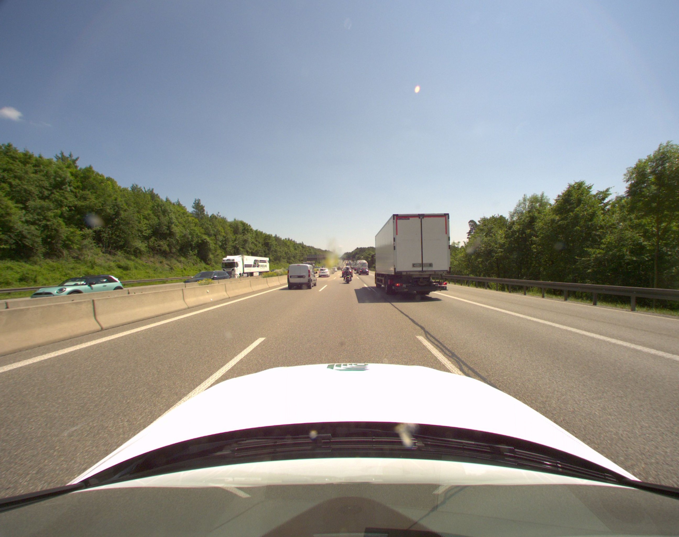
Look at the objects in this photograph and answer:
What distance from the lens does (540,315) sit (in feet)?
25.1

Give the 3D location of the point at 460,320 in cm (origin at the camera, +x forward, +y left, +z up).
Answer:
(706, -322, -146)

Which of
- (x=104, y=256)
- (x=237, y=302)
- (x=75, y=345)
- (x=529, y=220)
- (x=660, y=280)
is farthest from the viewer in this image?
(x=104, y=256)

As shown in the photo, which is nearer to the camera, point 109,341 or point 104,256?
point 109,341

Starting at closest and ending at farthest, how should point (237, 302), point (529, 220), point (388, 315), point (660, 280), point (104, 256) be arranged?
point (388, 315) < point (237, 302) < point (660, 280) < point (529, 220) < point (104, 256)

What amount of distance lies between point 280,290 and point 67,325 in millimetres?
12080

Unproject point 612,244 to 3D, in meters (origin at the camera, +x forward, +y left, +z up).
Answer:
(15.99, -16.86, 1.40)

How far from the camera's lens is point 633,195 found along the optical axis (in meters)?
14.9

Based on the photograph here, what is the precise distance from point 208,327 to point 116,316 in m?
2.82

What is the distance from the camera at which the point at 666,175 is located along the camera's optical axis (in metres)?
12.9

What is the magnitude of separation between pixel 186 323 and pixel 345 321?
15.0ft

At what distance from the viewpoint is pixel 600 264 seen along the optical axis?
17956 millimetres

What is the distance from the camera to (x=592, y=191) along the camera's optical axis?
59.9ft

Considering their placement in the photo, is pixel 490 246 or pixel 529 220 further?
pixel 490 246

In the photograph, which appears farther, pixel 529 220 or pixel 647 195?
pixel 529 220

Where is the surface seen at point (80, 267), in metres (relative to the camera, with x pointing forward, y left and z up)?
(31.22, 32.45, -0.12)

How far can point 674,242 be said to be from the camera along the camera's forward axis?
44.6 feet

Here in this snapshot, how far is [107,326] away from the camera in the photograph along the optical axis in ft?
22.0

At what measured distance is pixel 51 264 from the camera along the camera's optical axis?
28648mm

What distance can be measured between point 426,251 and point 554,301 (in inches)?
220

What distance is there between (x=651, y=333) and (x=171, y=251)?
61105 millimetres

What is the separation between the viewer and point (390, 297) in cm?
1268

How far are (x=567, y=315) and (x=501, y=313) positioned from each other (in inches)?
69.2
